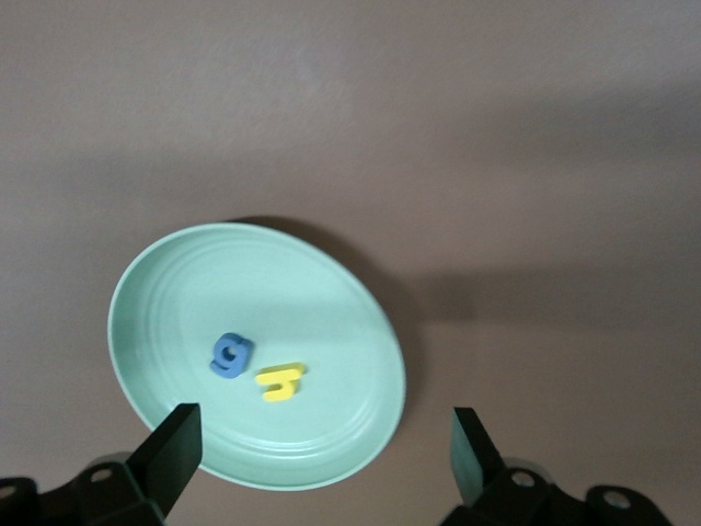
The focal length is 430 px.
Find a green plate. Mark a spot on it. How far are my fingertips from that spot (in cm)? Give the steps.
Where the fingertips would meet: pixel (327, 428), depth ≈ 16.4 cm
Green plate: pixel (205, 282), depth ≈ 28.0 cm
Forward = object depth − fingertip depth = 28.0 − 16.4 = 11.6 cm
Right of the fingertips ≈ -8.8 cm
Down from the fingertips ≈ -5.3 cm
Distance = √(forward² + right² + down²) = √(11.6² + (-8.8)² + (-5.3)²) = 15.5 cm
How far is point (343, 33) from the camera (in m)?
0.218
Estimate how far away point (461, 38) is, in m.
0.210
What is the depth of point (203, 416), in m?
0.320
